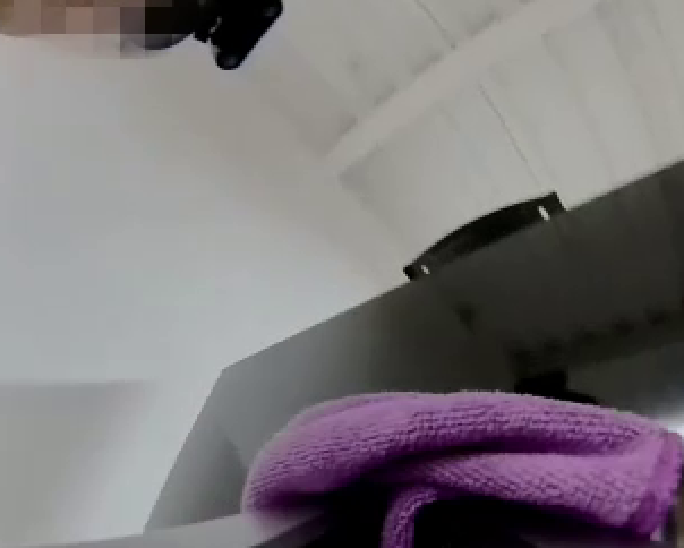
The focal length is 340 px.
**how far away is point x=556, y=71 from the camera in this shot
[inches]**
It's 43.2 in away.

**Need depth of point x=207, y=297 from the camera. [inches]**
37.1 in, roughly.

**How far is point x=383, y=89 from where the picture was taken, in inches?**
I'd say 54.7 in.

**What depth does the camera see point x=80, y=361 at, in inches?**
26.2 in.

**I'd like to know the distance between point x=592, y=60 and point x=383, y=89. [inches]**
Roughly 33.9 in in a straight line.

**Guess how far point x=241, y=112 is from the lens. [inches]**
Approximately 50.4 in.

**Is the gap between the camera and point x=592, y=60 smaller than 29 in? Reply YES or NO.**
NO

